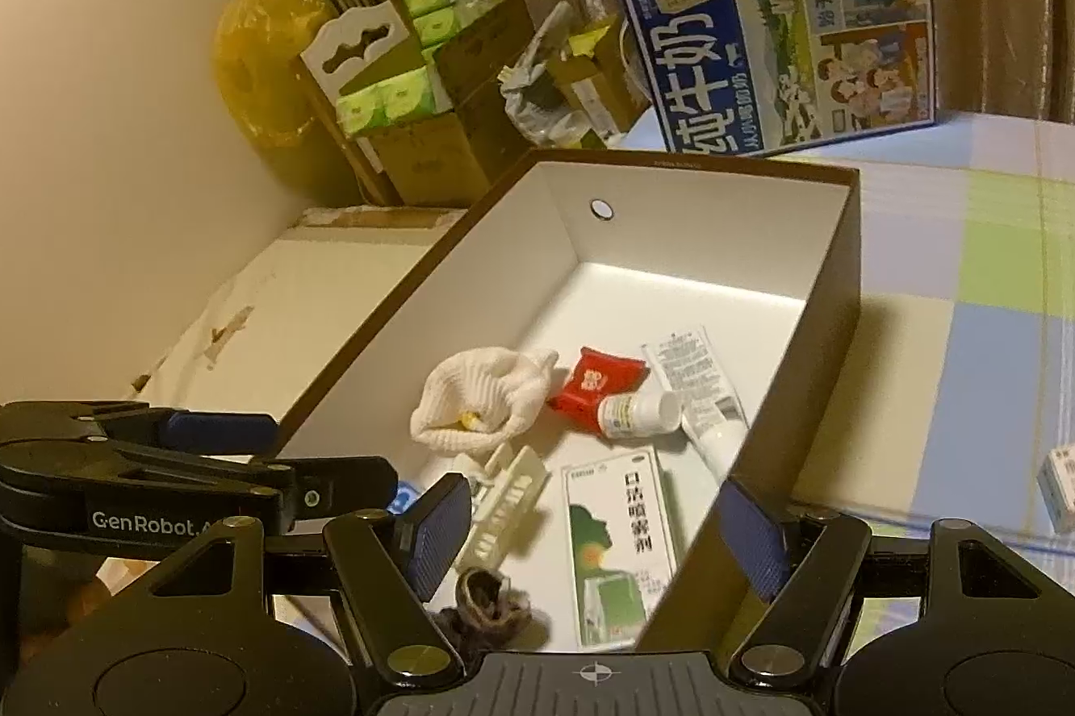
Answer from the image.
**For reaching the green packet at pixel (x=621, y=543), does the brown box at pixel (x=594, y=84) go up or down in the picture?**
Down

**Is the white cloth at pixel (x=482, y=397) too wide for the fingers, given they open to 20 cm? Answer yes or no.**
No

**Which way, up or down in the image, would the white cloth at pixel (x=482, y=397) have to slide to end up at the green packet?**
Down

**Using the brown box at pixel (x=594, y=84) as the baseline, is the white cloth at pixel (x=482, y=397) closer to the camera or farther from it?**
Closer

